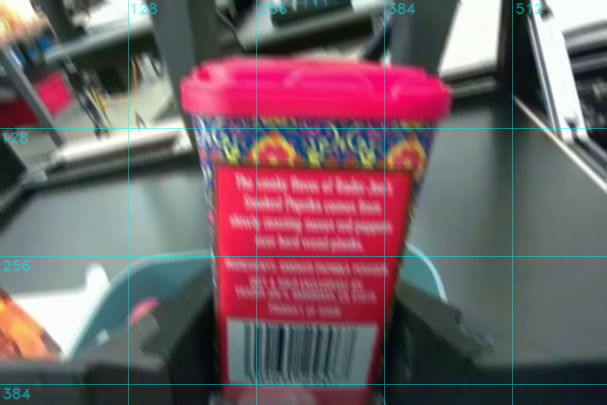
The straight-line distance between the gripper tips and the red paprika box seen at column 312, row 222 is 4.6 centimetres.
